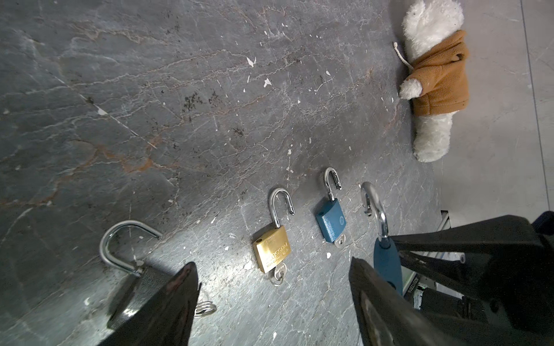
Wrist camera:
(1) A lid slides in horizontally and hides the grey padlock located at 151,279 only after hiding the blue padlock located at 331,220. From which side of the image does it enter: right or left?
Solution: right
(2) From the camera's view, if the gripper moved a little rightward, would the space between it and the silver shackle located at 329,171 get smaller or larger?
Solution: smaller
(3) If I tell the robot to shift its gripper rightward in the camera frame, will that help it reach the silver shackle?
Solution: yes
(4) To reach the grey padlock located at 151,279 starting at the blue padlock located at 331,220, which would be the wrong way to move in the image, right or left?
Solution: right
